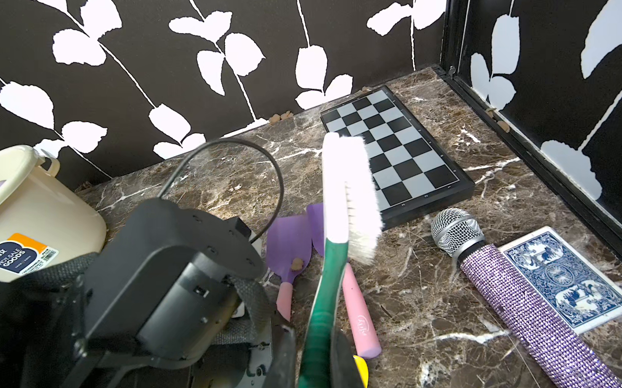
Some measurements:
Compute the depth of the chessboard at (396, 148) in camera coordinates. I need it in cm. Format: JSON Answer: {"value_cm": 41.0}
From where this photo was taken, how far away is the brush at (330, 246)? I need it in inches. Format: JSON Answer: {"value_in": 4.5}
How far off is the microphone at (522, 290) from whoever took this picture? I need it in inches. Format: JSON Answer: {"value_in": 9.4}
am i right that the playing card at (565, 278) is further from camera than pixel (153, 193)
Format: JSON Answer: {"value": false}
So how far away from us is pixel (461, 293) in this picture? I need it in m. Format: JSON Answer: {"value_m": 0.288}
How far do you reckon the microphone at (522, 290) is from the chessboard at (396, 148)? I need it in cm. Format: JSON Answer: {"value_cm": 23.8}
